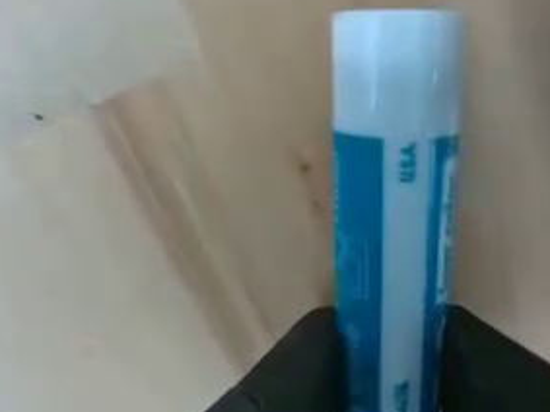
Prompt: Tell me: the surface at 164,368 or the surface at 442,115, which is nearer the camera?
Response: surface at 442,115

Prompt: Along the viewing direction, how far away is the blue-and-white marker at 395,175? Use mm. Roughly is fine. Digits only.
Response: 82

Prompt: What is the depth value of the surface at 401,49? Use mm. Roughly is fine. Digits only.
Response: 79

Prompt: Which of these is closer to the viewer: the surface at 144,94 or the surface at 405,63?
Response: surface at 405,63

Prompt: Estimate how far from the lens the surface at 273,315 is. Use mm. Roughly is fine. Digits only.
Response: 109

Prompt: Give me the range from the camera to the surface at 10,55. Use mm. Roughly is fine. Digits only.
Response: 102

Prompt: Distance from the surface at 405,63 to the surface at 144,94? Use mm. Roughly is fine. Digits only.
Response: 43

